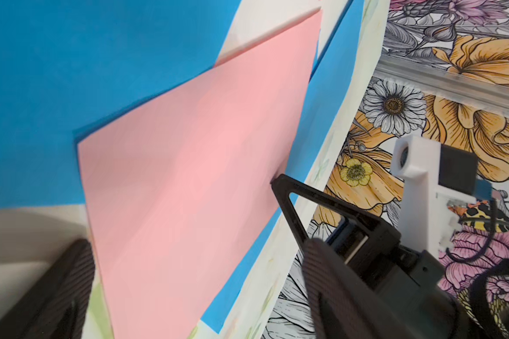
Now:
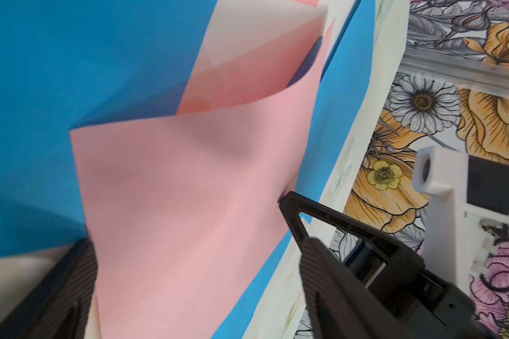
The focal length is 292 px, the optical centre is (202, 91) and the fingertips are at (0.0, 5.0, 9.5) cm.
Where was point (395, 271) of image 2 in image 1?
[376, 243]
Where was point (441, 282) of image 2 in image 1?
[415, 252]
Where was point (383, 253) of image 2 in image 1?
[365, 227]
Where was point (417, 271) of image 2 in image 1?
[394, 243]
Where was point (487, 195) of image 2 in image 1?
[455, 178]
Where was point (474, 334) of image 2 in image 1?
[440, 299]
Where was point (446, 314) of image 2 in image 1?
[420, 276]
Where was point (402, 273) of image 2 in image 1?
[382, 244]
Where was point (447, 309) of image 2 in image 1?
[421, 272]
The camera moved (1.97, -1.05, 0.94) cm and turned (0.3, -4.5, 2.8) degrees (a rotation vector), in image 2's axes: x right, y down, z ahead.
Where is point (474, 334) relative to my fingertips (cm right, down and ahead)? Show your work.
In image 1: (440, 299)
Lens distortion: small
With the camera's turn undone = (440, 299) rotated by (-0.3, 4.5, -2.8) degrees = (493, 303)
Parallax in y = 303 − 334 = -31 px
Pixels from centre = 303 − 91 = 212 px
Depth = (focal length × move down − pixels from centre × move ahead) / parallax = (292 × (-1.05) − 212 × 0.94) / (-31) = (-306.6 − 199.28) / (-31) = -505.88 / (-31) = 16.3 cm
Right of the camera ≈ 15.2 cm
Down from the camera ≈ 12.7 cm
Offset = (right, down, depth) − fingertips = (15.2, 12.7, 16.3) − (0.0, 5.0, 9.5) = (15.2, 7.7, 6.8) cm
If I closed now, would that point be between the fingertips? no
